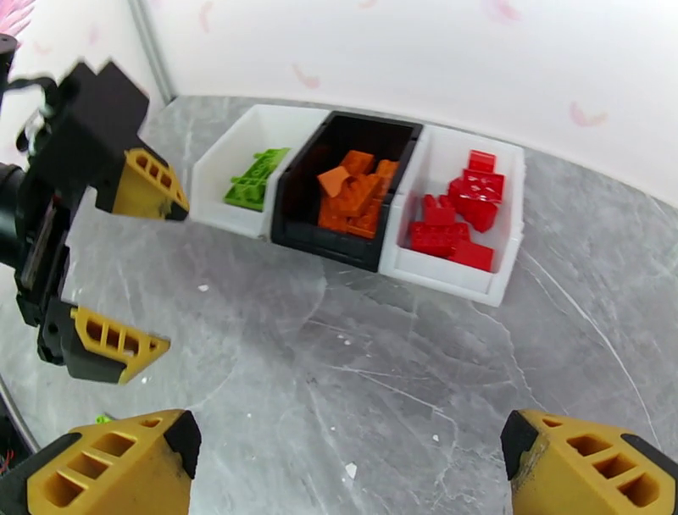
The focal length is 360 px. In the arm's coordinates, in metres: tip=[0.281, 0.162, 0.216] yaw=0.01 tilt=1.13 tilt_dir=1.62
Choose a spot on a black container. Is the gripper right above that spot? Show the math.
Black container: at (386, 138)
Where the gripper would land: (371, 471)
Error right in the picture: about 0.035 m
Error up in the picture: about 0.356 m
Picture right, in the arm's axes = (cos(yaw), sin(yaw)) = (cos(0.01), sin(0.01)) = (1.000, 0.010)
Picture up, in the arm's axes = (-sin(yaw), cos(yaw)) = (-0.010, 1.000)
Move = error right * picture right + error up * picture up = 0.035 * (1.000, 0.010) + 0.356 * (-0.010, 1.000) = (0.031, 0.356) m
Goal = tip + move = (0.281, 0.162) + (0.031, 0.356) = (0.312, 0.518) m
Distance to move = sqrt(0.031^2 + 0.356^2) = 0.357 m
Lined up (within 0.02 m)? 0.357 >= 0.02, so no
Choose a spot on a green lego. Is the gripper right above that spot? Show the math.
Green lego: at (248, 190)
Where the gripper would land: (371, 471)
Error right in the picture: about -0.134 m
Error up in the picture: about 0.299 m
Picture right, in the arm's axes = (cos(yaw), sin(yaw)) = (cos(0.01), sin(0.01)) = (1.000, 0.010)
Picture up, in the arm's axes = (-sin(yaw), cos(yaw)) = (-0.010, 1.000)
Move = error right * picture right + error up * picture up = -0.134 * (1.000, 0.010) + 0.299 * (-0.010, 1.000) = (-0.137, 0.298) m
Goal = tip + move = (0.281, 0.162) + (-0.137, 0.298) = (0.144, 0.460) m
Distance to move = sqrt((-0.137)^2 + 0.298^2) = 0.328 m
Lined up (within 0.02 m)? 0.328 >= 0.02, so no
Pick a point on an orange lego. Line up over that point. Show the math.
Orange lego: at (358, 163)
Where the gripper would land: (371, 471)
Error right in the picture: about -0.002 m
Error up in the picture: about 0.345 m
Picture right, in the arm's axes = (cos(yaw), sin(yaw)) = (cos(0.01), sin(0.01)) = (1.000, 0.010)
Picture up, in the arm's axes = (-sin(yaw), cos(yaw)) = (-0.010, 1.000)
Move = error right * picture right + error up * picture up = -0.002 * (1.000, 0.010) + 0.345 * (-0.010, 1.000) = (-0.005, 0.345) m
Goal = tip + move = (0.281, 0.162) + (-0.005, 0.345) = (0.276, 0.507) m
Distance to move = sqrt((-0.005)^2 + 0.345^2) = 0.345 m
Lined up before the move (within 0.02 m)? 0.345 >= 0.02, so no
